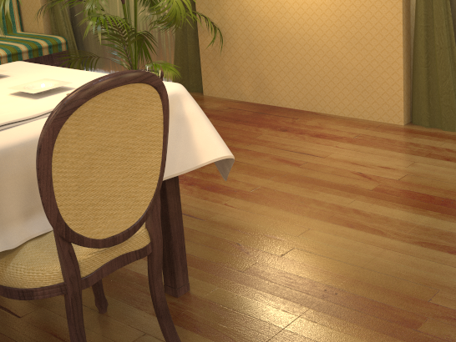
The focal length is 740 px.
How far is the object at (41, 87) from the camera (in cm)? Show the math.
Edges: (17, 90), (65, 83)
Physical size: about 16.7 cm
Size in pixels = sqrt((65 - 17)^2 + (90 - 83)^2) = 49 px
Distance from the camera = focal length * physical size / size in pixels = 740 * 16.7 / 49 = 252.2 cm
